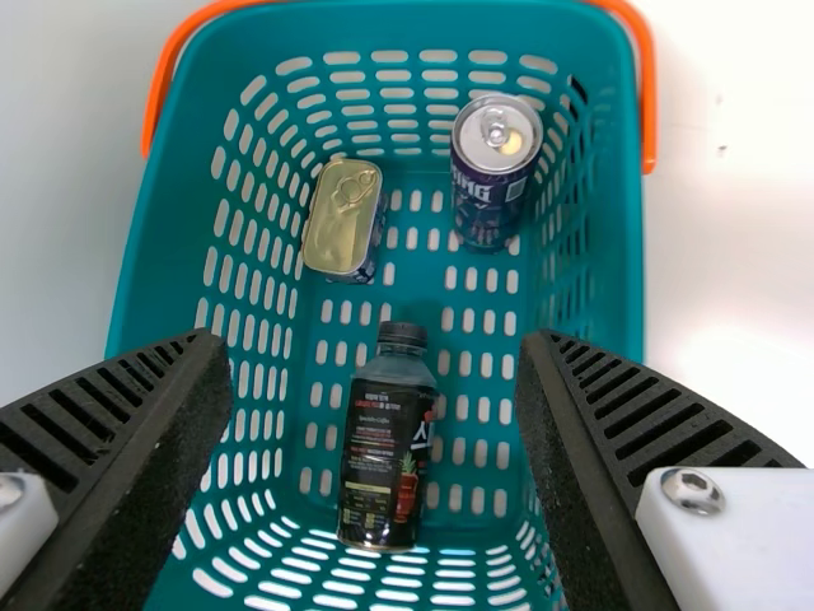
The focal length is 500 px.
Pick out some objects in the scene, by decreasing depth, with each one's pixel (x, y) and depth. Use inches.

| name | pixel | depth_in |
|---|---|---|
| black plastic bottle | [388, 429] | 13.9 |
| teal plastic basket | [261, 97] | 13.9 |
| dark blue soda can | [496, 139] | 11.9 |

